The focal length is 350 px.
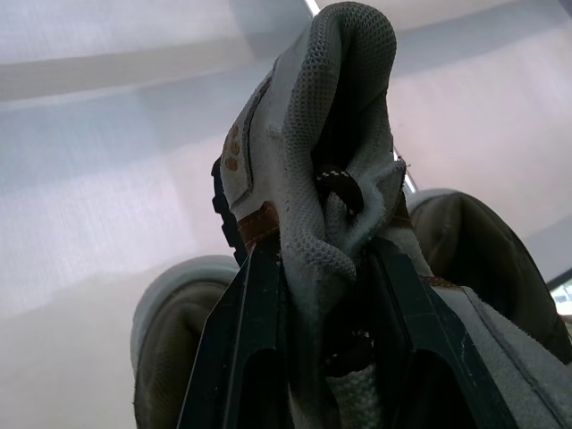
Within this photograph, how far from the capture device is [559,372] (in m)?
0.066

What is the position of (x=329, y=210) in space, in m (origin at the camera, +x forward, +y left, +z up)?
(0.081, -0.010, 0.001)

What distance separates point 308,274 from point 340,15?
0.197 ft

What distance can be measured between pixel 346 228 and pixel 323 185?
11 mm

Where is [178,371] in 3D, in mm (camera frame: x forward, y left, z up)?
(120, 38, -54)

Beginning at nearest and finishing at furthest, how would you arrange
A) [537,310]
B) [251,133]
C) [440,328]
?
[440,328] → [251,133] → [537,310]

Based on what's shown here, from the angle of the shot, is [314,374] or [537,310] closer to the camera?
[314,374]

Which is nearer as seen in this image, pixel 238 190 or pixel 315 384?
pixel 315 384

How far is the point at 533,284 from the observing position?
0.182 metres

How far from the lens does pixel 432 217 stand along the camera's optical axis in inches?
7.33

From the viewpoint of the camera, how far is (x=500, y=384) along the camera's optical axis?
0.065 meters

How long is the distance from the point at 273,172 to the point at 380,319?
0.137ft

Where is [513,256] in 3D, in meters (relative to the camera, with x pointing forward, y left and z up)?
(0.174, -0.113, -0.021)

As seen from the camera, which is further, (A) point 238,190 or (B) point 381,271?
(A) point 238,190

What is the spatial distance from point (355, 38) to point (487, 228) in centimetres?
12.9

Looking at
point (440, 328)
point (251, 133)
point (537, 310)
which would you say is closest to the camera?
point (440, 328)

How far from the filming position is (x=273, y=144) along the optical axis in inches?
3.34

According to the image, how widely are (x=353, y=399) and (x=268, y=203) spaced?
5.0 cm

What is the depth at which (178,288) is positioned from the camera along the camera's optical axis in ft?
0.491

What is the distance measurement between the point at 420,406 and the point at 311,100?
2.57 inches

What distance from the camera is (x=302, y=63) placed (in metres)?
0.079

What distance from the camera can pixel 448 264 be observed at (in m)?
0.181

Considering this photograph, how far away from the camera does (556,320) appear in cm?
18.6
